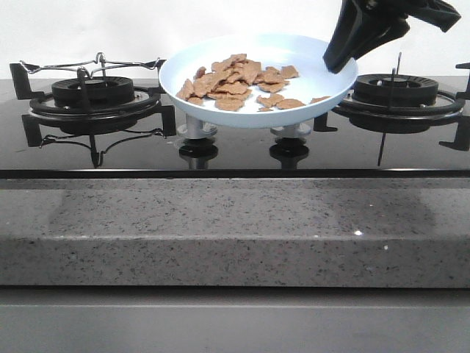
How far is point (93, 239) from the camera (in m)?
0.24
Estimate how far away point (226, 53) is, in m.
0.41
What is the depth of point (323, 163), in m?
0.85
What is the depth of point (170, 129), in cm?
57.1
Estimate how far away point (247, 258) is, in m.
0.24
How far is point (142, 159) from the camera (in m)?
0.86
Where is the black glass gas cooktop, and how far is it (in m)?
(394, 124), 0.448 m
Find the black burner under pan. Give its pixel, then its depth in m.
(117, 89), 0.493 m
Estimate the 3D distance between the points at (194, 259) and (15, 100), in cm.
77.7
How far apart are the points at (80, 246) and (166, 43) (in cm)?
62.2
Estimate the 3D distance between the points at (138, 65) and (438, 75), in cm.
64.5
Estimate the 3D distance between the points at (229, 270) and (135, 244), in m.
0.06
